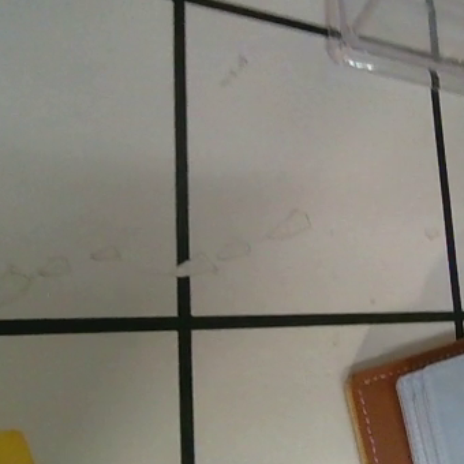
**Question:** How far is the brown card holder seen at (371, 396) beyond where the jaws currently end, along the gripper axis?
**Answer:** Around 62 mm

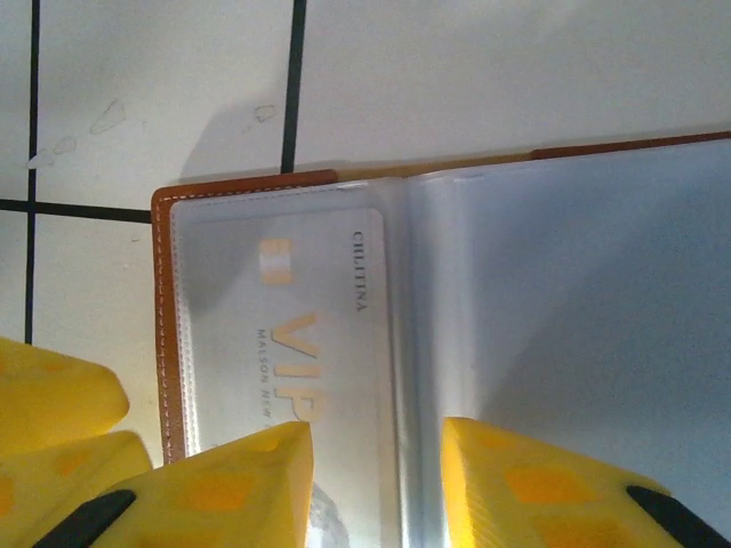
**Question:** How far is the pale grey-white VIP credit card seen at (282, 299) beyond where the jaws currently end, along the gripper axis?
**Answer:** Around 29 mm

